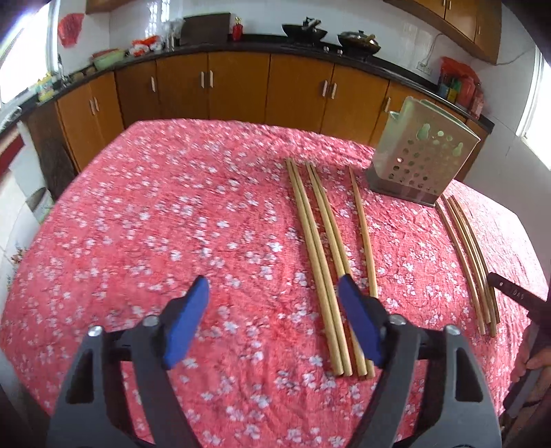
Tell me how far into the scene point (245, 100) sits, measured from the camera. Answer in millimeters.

approximately 1178 mm

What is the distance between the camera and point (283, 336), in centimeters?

approximately 14.3 cm

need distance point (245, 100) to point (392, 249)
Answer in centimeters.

approximately 130.8 cm

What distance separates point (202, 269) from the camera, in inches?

approximately 6.7 in

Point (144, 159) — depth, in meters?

approximately 0.266 m

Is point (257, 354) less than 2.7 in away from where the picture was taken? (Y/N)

N

